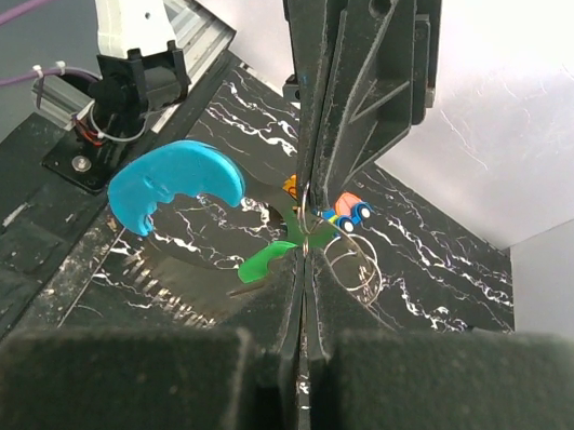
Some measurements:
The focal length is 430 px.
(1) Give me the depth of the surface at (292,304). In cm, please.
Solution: The distance between the lens and the surface at (292,304) is 9.4 cm.
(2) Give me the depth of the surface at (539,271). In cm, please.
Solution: The distance between the lens and the surface at (539,271) is 83.1 cm.
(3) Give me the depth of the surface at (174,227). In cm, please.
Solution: The distance between the lens and the surface at (174,227) is 53.7 cm.
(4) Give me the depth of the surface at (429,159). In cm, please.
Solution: The distance between the lens and the surface at (429,159) is 82.0 cm.
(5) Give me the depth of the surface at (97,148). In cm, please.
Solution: The distance between the lens and the surface at (97,148) is 52.4 cm.
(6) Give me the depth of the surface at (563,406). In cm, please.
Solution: The distance between the lens and the surface at (563,406) is 3.0 cm.
